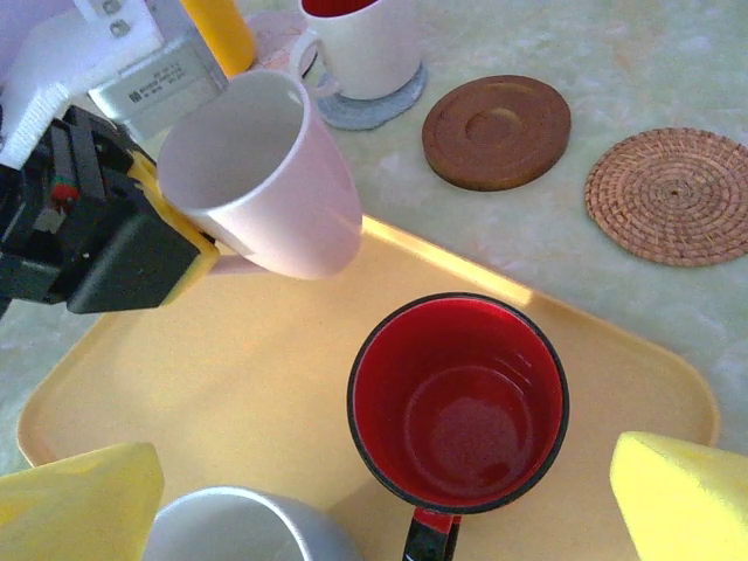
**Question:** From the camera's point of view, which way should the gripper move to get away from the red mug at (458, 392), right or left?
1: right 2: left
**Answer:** 2

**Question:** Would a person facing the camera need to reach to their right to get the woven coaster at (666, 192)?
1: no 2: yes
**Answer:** 1

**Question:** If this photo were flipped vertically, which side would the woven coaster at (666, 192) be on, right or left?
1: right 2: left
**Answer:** 1

